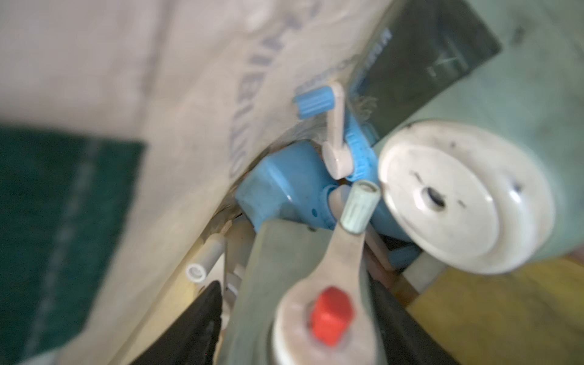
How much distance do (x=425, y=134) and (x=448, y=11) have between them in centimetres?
3.4

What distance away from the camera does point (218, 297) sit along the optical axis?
9.6cm

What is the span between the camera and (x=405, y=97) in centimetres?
8.1

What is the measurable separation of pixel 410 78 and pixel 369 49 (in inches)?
0.89

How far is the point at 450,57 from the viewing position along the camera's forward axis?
0.211 ft

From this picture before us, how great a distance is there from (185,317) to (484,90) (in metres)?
0.12

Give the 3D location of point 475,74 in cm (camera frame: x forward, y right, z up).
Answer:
(6.1, 5.5, 2.9)

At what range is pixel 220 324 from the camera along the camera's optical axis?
0.10 m

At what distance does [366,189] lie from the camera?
8.6cm

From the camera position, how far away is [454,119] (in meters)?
0.07

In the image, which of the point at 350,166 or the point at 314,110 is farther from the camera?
the point at 350,166

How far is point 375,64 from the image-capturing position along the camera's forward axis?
0.283 feet

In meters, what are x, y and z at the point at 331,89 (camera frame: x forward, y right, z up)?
(0.102, 0.019, 0.041)

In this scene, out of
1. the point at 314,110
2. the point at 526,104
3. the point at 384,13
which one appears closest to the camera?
the point at 526,104

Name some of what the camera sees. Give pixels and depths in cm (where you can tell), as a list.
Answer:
- blue sharpener [284,189]: 12.6 cm
- pale green pencil sharpener [278,253]

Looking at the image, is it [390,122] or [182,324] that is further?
[390,122]

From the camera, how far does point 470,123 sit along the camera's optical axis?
0.207 feet
